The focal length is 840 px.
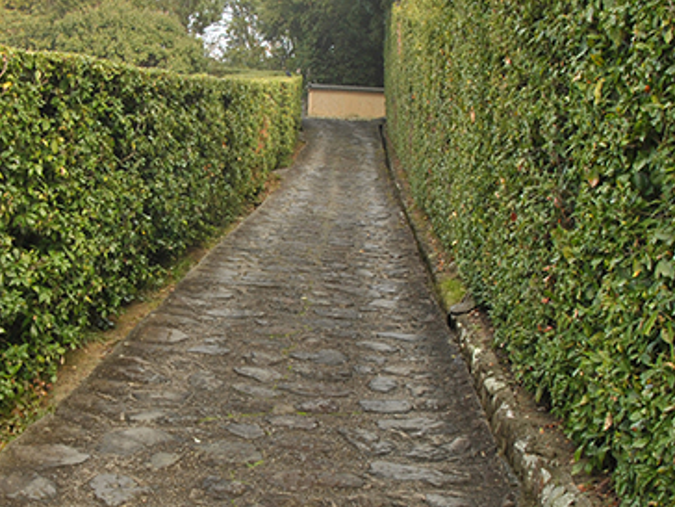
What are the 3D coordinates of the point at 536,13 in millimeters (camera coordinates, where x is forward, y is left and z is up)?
(5273, -1129, 1394)

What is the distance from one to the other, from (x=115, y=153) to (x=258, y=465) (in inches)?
124

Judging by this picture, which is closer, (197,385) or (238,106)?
(197,385)

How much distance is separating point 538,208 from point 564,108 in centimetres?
66

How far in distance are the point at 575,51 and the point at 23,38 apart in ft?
95.2

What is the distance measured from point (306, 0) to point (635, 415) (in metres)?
46.5

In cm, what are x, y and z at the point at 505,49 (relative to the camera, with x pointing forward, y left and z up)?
(612, -111, 139)

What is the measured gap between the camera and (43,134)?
197 inches

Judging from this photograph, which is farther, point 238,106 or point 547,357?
point 238,106

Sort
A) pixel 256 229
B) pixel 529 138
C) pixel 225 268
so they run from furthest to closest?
pixel 256 229, pixel 225 268, pixel 529 138

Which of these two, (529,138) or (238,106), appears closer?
(529,138)

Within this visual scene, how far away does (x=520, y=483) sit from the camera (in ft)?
14.7

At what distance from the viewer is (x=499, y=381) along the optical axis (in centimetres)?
554

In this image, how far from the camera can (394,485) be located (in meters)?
4.47

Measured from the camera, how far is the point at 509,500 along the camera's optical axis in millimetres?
4393

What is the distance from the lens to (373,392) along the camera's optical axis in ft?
19.2

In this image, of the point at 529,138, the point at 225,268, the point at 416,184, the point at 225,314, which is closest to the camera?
the point at 529,138

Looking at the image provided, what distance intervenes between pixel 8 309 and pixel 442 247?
6.91 m

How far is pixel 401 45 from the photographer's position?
71.9 feet

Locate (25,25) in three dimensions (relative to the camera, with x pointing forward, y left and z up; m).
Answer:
(30.39, 11.70, 8.60)

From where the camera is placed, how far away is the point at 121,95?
6.62 meters

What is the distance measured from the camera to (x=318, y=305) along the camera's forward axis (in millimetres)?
8061

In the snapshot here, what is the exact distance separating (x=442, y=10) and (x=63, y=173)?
661 centimetres
